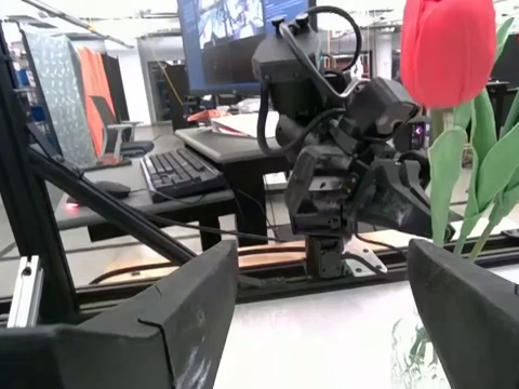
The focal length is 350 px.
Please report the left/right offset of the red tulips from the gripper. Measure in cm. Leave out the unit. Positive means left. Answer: -4.3
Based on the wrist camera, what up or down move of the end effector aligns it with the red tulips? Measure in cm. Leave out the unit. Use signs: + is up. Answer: 6.1
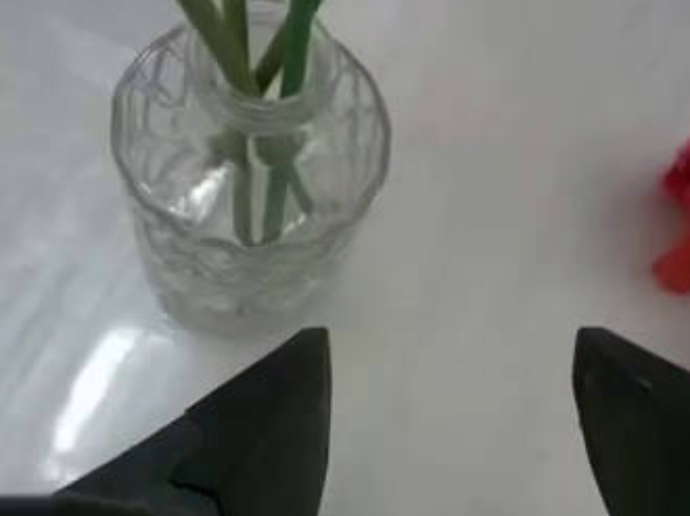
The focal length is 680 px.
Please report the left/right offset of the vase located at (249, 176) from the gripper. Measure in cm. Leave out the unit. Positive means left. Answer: 3.9
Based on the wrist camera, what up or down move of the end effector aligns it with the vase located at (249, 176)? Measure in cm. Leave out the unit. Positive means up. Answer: 2.1
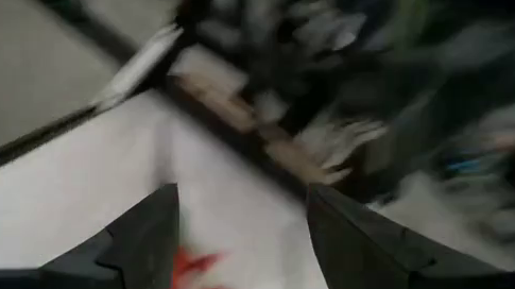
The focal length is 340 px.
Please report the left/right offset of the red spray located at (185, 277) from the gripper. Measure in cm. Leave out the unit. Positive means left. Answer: 3.5
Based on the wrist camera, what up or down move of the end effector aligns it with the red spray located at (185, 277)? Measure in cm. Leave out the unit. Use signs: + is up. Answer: -16.8
